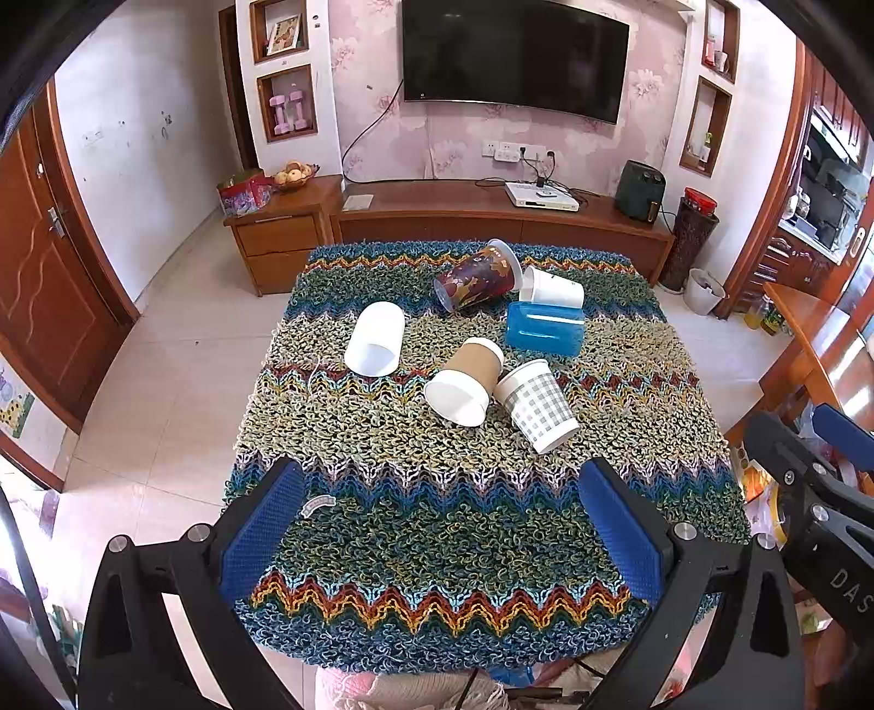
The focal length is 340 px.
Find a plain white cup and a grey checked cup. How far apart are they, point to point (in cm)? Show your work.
Plain white cup: pixel (376, 339), depth ≈ 38.4 cm
Grey checked cup: pixel (537, 404), depth ≈ 32.6 cm
Offset in the image plane ≈ 18.4 cm
Depth offset = 38.4 - 32.6 = 5.8 cm
Distance = sqrt(offset in the image plane^2 + depth offset^2) = sqrt(18.4^2 + 5.8^2) = 19.3 cm
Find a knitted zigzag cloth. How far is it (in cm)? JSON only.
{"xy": [437, 536], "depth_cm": 29.7}
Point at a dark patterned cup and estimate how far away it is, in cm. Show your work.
Pixel: (477, 278)
Edges: (434, 289), (518, 260)
Apparent size = sqrt((518 - 434)^2 + (289 - 260)^2) = 89 px
True size ≈ 12.7 cm
Depth = focal length * true size / apparent size = 340 * 12.7 / 89 = 48.5 cm
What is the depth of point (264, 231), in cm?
124.0
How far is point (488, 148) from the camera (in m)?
1.428
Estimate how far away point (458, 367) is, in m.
0.344
